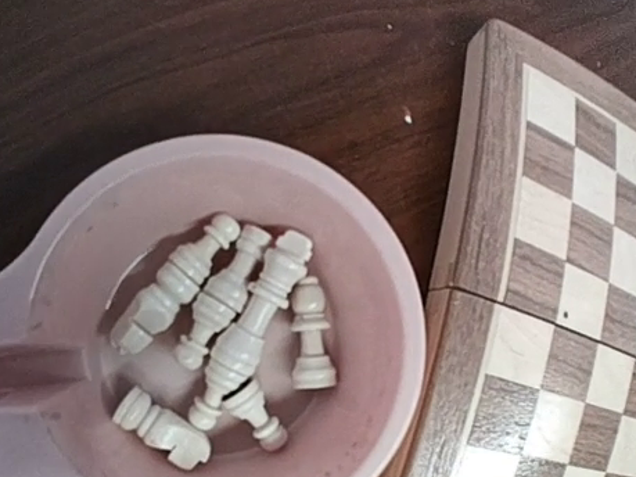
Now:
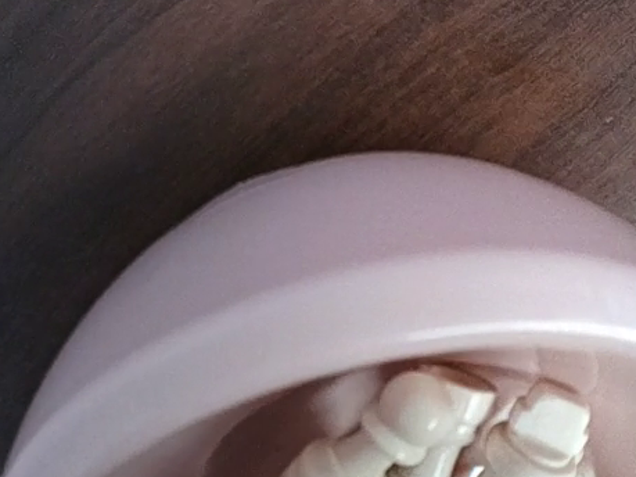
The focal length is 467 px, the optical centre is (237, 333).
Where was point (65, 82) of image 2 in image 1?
[119, 86]
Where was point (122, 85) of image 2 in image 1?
[145, 96]
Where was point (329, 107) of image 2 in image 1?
[227, 127]
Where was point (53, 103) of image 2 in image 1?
[110, 92]
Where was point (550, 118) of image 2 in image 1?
[325, 150]
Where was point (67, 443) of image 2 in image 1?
[118, 164]
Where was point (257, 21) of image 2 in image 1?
[210, 87]
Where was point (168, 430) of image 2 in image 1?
[153, 164]
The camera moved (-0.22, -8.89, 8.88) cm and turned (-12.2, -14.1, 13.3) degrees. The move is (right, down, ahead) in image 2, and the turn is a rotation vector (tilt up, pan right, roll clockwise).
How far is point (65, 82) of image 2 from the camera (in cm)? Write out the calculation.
Match in image 1: (119, 86)
Lens distortion: too large to triangulate
Depth ≈ 8.6 cm
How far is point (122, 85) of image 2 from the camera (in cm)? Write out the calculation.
Match in image 1: (145, 96)
Lens distortion: too large to triangulate
Depth ≈ 8.4 cm
